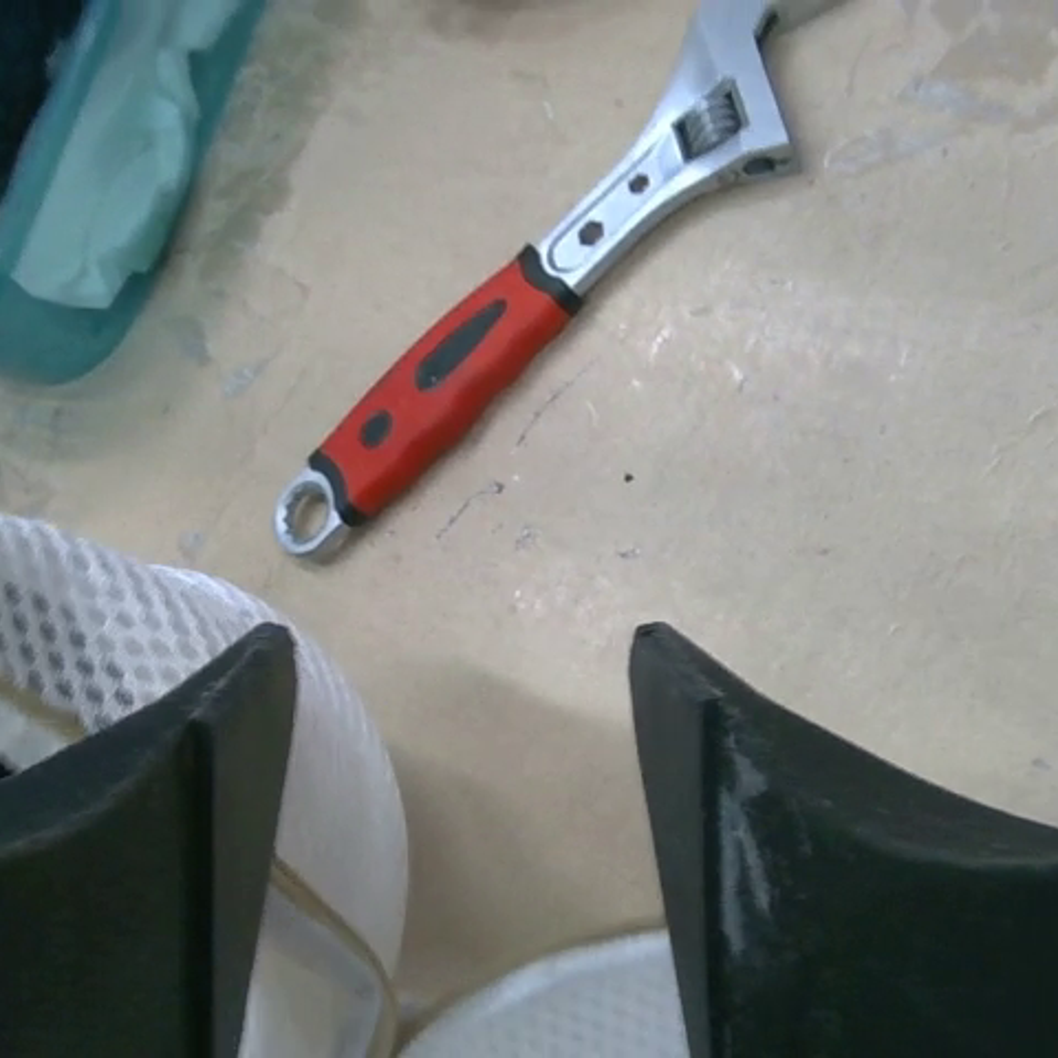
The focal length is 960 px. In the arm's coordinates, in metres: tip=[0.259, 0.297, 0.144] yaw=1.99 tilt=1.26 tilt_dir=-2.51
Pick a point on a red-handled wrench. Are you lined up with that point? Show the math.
Red-handled wrench: pixel (717, 142)
Where the gripper would land, going straight down: (733, 726)
Error right in the picture ~ 0.015 m
Error up in the picture ~ 0.172 m
Picture right, in the arm's axes = (cos(yaw), sin(yaw)) = (cos(1.99), sin(1.99)) = (-0.407, 0.913)
Picture up, in the arm's axes = (-sin(yaw), cos(yaw)) = (-0.913, -0.407)
Move = error right * picture right + error up * picture up = 0.015 * (-0.407, 0.913) + 0.172 * (-0.913, -0.407) = (-0.163, -0.056) m
New position = tip + move = (0.259, 0.297) + (-0.163, -0.056) = (0.096, 0.241) m
Distance to move = sqrt((-0.163)**2 + (-0.056)**2) = 0.172 m
Lined up (within 0.02 m)? 0.172 >= 0.02, so no
